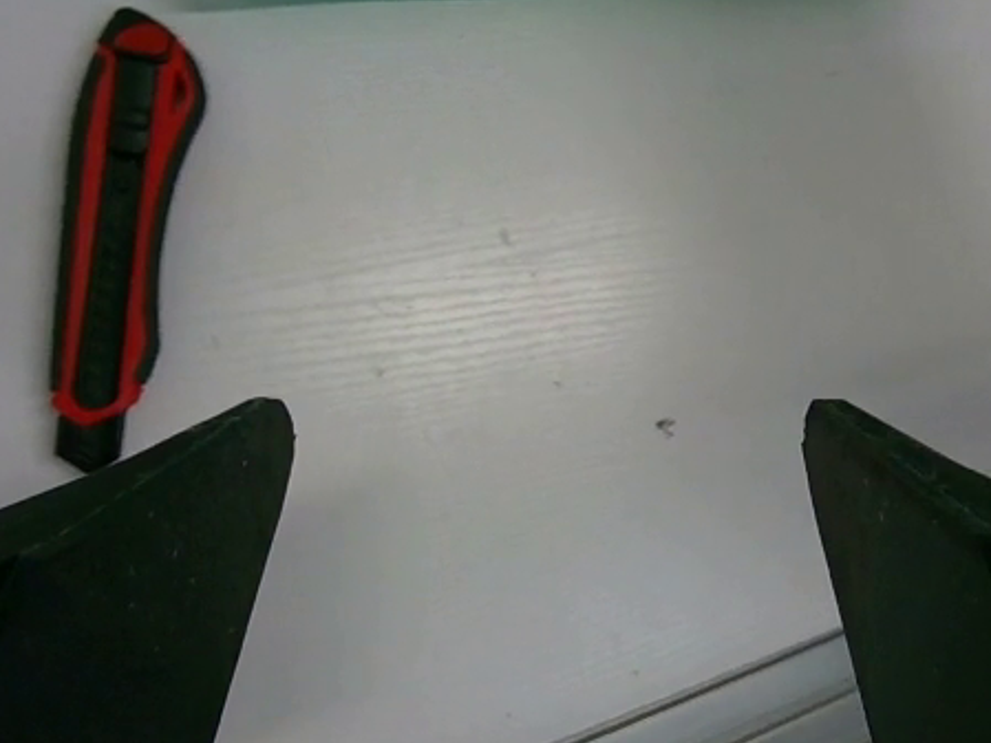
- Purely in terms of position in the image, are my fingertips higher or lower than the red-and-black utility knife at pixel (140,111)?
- Lower.
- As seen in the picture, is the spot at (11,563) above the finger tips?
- No.
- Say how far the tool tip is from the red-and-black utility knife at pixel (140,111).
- Around 8.7 inches.
